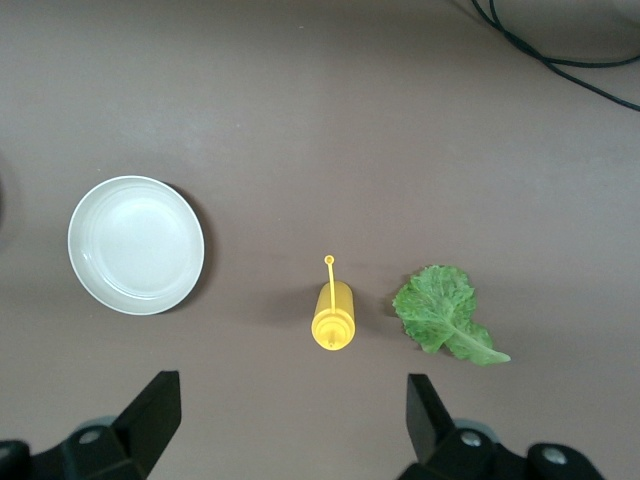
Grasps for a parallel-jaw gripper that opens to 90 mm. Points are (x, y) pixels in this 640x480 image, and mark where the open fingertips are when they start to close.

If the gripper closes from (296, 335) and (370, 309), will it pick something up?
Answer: Yes

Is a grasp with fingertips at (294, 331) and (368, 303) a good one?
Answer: Yes

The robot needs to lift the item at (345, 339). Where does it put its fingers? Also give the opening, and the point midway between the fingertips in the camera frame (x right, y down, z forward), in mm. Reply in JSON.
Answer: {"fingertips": [[305, 342], [359, 300]], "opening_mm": 80, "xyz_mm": [11, 90, 436]}

